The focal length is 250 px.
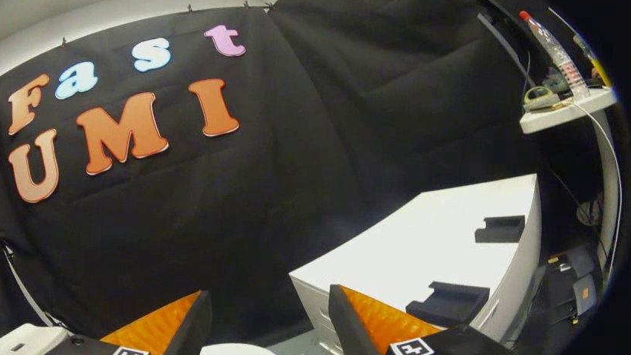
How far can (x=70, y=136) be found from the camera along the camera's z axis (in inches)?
28.25

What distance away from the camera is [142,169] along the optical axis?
896mm

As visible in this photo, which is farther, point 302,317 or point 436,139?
point 302,317

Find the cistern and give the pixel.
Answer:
(21,346)

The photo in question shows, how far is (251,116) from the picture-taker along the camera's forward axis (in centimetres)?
117.5

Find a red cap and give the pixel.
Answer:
(524, 15)

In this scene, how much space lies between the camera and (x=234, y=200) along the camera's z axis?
1078 millimetres

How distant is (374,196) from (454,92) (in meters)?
0.723

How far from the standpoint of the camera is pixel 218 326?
98.9cm

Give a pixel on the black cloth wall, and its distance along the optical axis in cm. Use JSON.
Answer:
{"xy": [230, 213], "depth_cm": 106.4}

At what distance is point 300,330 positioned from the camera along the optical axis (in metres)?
1.179

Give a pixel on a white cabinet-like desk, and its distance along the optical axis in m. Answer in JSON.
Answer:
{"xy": [429, 244], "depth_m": 0.449}

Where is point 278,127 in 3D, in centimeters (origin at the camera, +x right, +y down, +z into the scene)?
(-17.8, -28.9, 123.4)

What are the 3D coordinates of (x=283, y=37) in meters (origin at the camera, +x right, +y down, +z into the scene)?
(-0.153, -1.007, 1.342)

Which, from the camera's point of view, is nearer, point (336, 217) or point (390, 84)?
point (390, 84)

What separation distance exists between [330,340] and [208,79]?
52.41 inches

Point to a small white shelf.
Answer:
(567, 111)

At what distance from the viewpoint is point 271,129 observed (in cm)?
122.3

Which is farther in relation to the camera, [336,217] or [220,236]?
[336,217]

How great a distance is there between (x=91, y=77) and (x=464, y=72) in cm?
172.2

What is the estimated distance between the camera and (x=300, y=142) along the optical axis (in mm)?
1254

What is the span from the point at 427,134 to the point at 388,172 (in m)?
0.296
